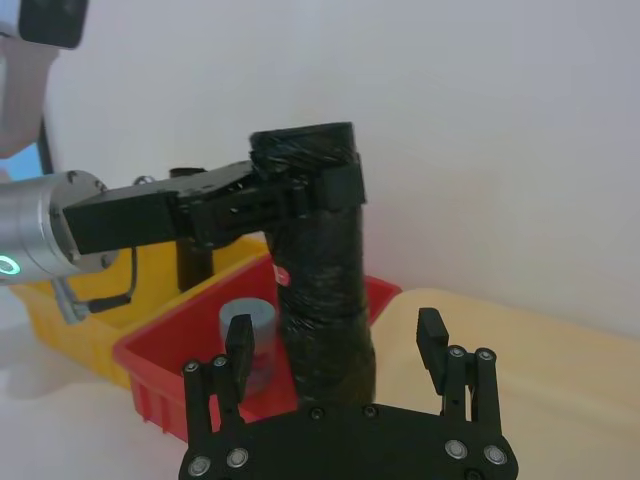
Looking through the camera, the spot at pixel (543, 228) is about 40 cm away.
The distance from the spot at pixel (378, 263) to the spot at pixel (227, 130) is 29 cm.
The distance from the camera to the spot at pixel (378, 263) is 51 cm.
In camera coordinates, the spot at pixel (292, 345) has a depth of 20 cm.
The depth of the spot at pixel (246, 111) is 54 cm.
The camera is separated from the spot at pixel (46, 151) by 81 cm.
